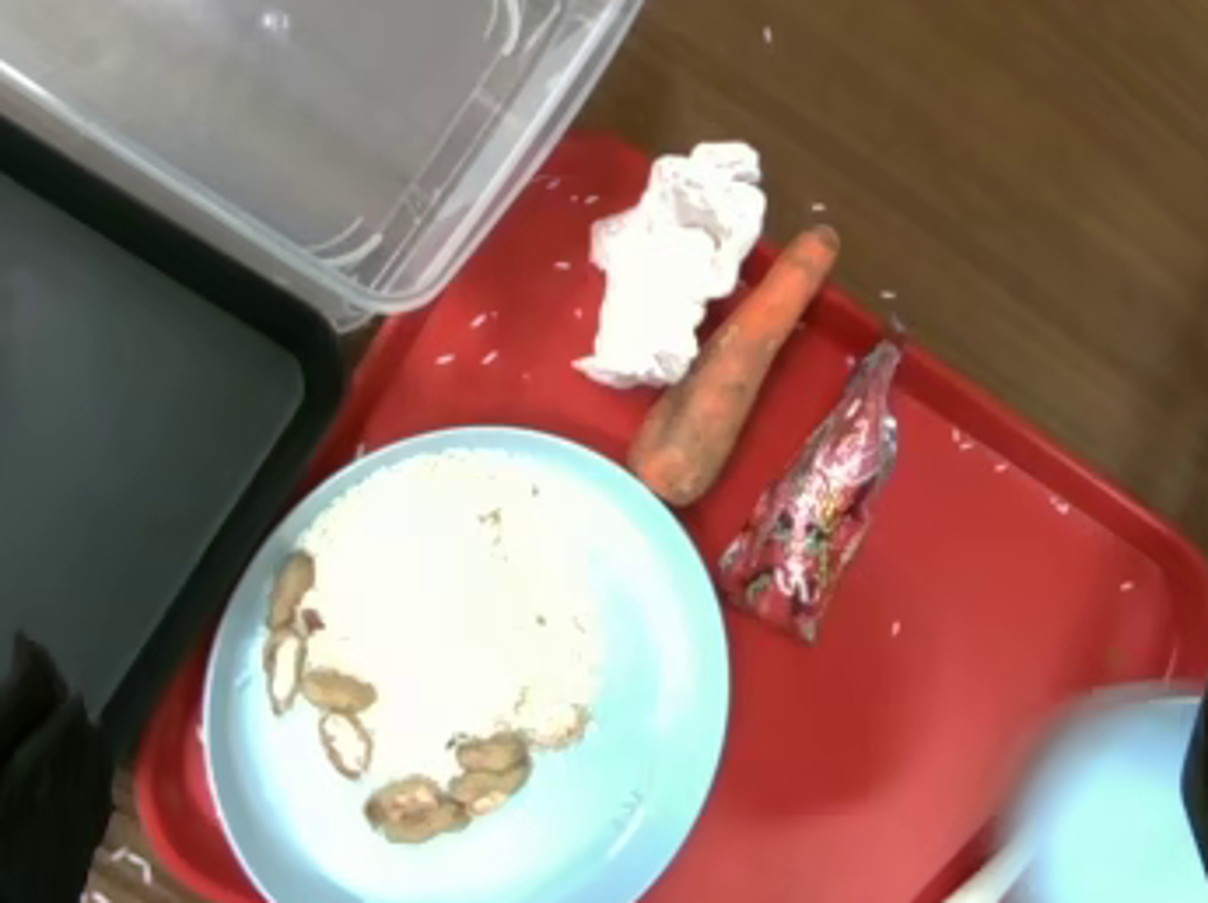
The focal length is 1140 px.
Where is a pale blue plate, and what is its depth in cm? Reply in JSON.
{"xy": [516, 887], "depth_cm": 40.1}
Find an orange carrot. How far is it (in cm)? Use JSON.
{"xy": [681, 453], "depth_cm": 41.9}
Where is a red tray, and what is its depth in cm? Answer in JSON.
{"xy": [1031, 593], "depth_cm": 50.8}
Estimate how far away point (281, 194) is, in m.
0.41
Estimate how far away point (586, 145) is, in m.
0.45
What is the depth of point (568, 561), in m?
0.42
